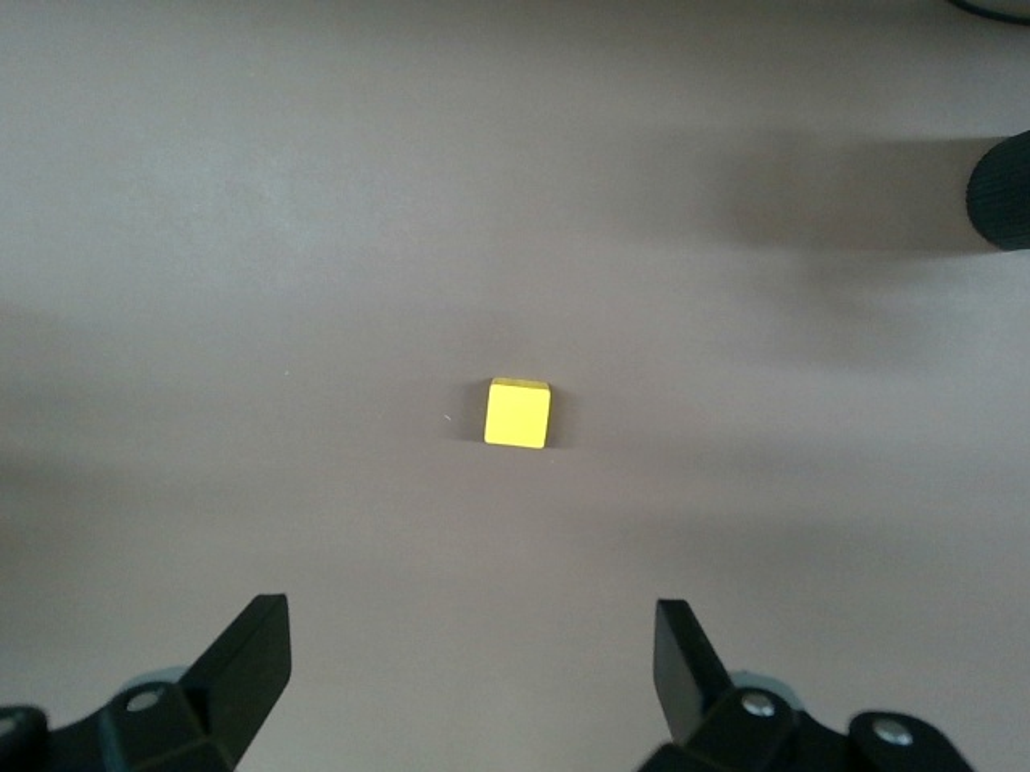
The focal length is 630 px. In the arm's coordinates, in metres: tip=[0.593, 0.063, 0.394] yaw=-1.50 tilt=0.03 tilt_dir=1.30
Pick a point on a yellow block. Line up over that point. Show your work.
Yellow block: pixel (520, 402)
Going straight down, the gripper lands at: (511, 416)
Offset right in the image ≈ 0.007 m
Offset up in the image ≈ 0.012 m
Image right, in the arm's axes = (cos(yaw), sin(yaw)) = (cos(-1.50), sin(-1.50)) = (0.071, -0.997)
Image up, in the arm's axes = (-sin(yaw), cos(yaw)) = (0.997, 0.071)
Move = offset right × image right + offset up × image up = 0.007 × (0.071, -0.997) + 0.012 × (0.997, 0.071) = (0.012, -0.006) m
New position = tip + move = (0.593, 0.063) + (0.012, -0.006) = (0.605, 0.057) m
Length of the move = √(0.012² + (-0.006)²) = 0.013 m
Lined up already (within 0.02 m)? 0.013 < 0.02, so yes
